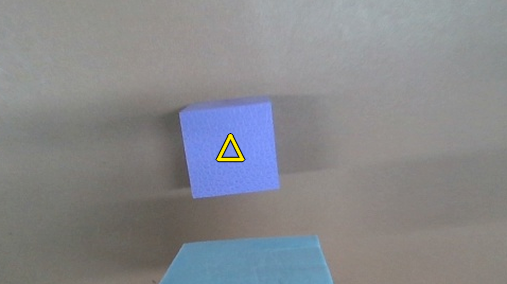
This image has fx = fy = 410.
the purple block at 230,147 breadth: 5.9 centimetres
